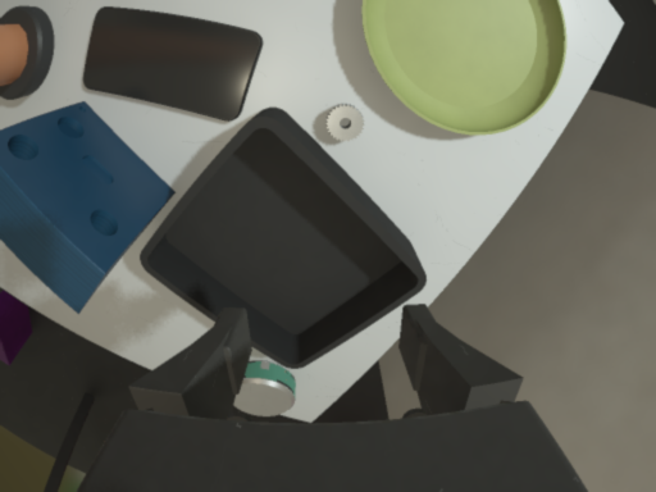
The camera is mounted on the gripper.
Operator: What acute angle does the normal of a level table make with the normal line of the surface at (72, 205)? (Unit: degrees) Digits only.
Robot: 90
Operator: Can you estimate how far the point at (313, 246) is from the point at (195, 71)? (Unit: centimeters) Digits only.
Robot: 17
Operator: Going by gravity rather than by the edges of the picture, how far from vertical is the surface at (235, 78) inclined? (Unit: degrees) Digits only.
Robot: 90
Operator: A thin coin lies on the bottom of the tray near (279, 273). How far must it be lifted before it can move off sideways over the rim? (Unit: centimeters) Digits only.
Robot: 4
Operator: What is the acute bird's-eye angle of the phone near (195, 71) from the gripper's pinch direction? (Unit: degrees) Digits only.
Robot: 21
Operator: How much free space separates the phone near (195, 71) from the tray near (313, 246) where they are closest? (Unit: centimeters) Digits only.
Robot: 1
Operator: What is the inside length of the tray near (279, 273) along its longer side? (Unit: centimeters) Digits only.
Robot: 17
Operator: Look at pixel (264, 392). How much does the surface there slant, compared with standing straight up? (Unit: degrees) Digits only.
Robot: 90
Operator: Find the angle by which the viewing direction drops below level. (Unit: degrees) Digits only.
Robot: 59
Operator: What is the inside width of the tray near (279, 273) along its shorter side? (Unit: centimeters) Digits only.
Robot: 15
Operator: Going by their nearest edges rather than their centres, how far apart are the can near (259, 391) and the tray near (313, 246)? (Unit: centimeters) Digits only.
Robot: 5
